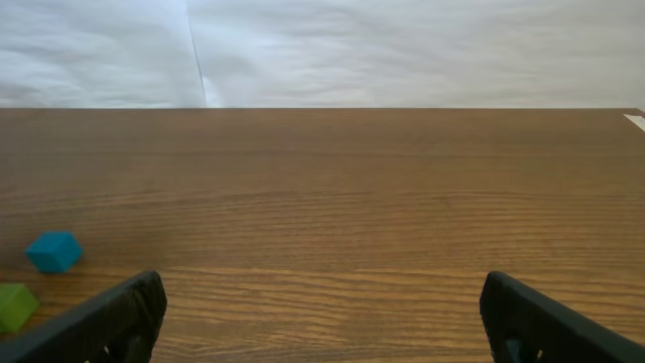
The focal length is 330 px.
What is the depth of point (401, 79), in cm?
57.3
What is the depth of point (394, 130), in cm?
53.2
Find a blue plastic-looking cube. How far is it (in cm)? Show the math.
Position in the image: (54, 251)
Edge pixels: (39, 236), (70, 267)
Apparent size = √((70 − 39)² + (267 − 236)²) = 44 px
Actual size ≈ 3.9 cm
Depth = focal length × actual size ÷ apparent size = 330 × 3.9 ÷ 44 = 29.2 cm
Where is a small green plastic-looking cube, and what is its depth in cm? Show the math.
Position in the image: (18, 303)
Edge pixels: (19, 284), (19, 328)
Apparent size = 328 − 284 = 44 px
Actual size ≈ 3.4 cm
Depth = focal length × actual size ÷ apparent size = 330 × 3.4 ÷ 44 = 25.5 cm
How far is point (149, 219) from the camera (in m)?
0.366
